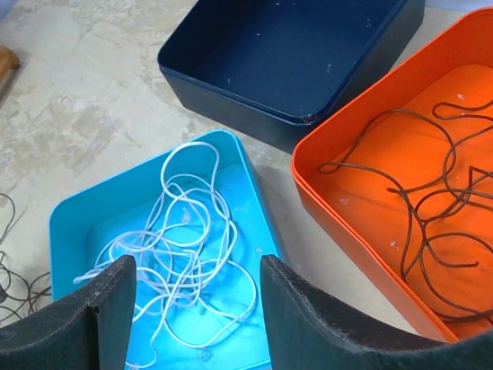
The separation between the fingertips and the orange tray at (456,72) measures 30.1 centimeters.
The estimated depth of the light-blue tray at (105,211) from the camera is 37.9 centimeters.
The side-to-side move that centers the gripper on the light-blue tray at (105,211) is 9.1 centimeters left.
